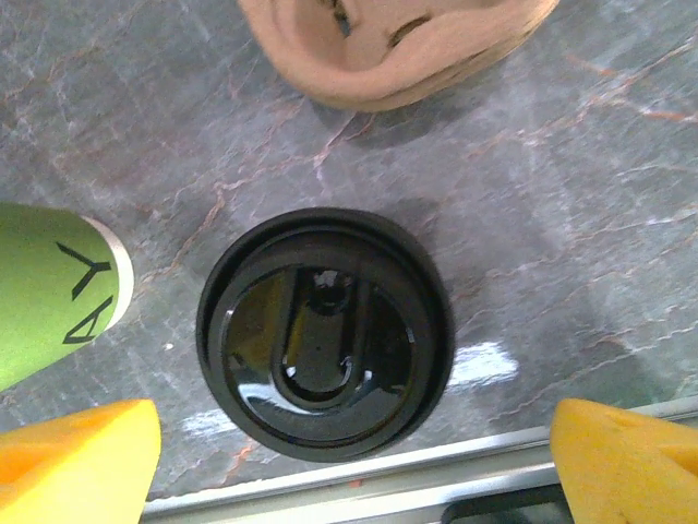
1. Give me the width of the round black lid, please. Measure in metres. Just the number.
0.085
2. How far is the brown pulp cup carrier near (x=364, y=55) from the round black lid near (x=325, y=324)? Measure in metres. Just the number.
0.112
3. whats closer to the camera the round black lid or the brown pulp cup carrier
round black lid
